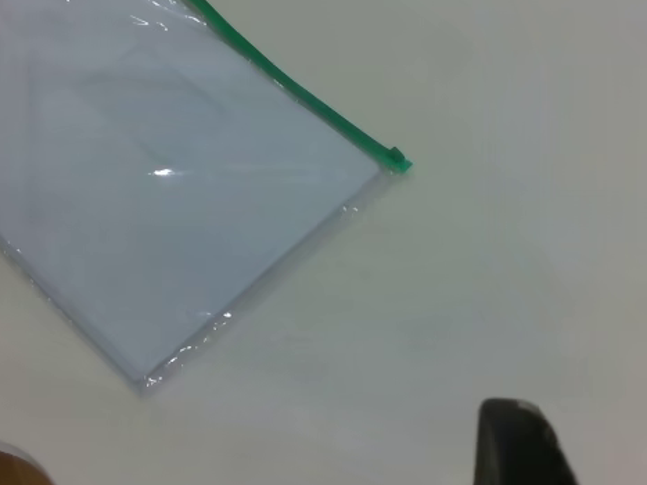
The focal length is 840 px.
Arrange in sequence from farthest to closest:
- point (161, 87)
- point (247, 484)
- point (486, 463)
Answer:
point (161, 87) → point (247, 484) → point (486, 463)

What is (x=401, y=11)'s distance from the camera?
0.630 metres

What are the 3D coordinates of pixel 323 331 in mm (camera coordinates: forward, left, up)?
(500, 0, -53)

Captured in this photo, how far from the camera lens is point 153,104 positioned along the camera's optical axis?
56.5 centimetres

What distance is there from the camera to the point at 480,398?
49.0cm

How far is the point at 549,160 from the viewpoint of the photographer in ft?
1.899

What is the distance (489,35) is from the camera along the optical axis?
0.628 meters

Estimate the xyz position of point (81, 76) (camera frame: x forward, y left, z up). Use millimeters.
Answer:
(569, 165, 113)

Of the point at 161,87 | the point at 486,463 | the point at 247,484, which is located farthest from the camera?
the point at 161,87

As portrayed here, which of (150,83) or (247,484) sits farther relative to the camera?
(150,83)

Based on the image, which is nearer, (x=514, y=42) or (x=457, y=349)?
(x=457, y=349)

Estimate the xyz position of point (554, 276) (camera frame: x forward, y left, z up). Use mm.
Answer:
(535, -144, -21)

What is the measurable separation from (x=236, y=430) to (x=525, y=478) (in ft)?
1.244

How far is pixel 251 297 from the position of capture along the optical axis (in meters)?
0.505

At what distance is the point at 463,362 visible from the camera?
50.0cm

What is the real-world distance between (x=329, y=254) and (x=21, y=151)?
0.684 feet

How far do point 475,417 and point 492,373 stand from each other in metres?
0.030

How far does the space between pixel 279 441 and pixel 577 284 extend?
0.693ft

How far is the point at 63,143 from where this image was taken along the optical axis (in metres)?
0.542

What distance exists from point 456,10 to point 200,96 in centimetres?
20.8

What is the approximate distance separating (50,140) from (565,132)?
0.348 m

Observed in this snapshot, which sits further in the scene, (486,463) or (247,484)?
(247,484)

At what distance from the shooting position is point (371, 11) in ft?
2.058
